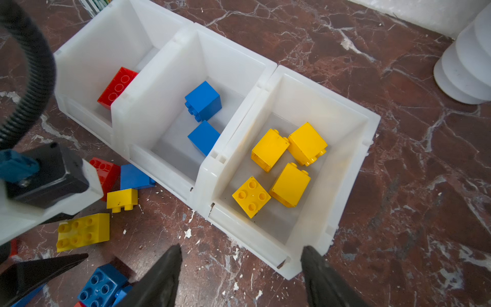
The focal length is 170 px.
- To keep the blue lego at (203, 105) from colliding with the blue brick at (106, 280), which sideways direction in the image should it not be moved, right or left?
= left
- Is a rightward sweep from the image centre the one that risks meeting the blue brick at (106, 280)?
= no
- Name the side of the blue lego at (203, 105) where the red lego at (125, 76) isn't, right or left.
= right
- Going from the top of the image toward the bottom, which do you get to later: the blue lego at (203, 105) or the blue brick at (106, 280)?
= the blue brick
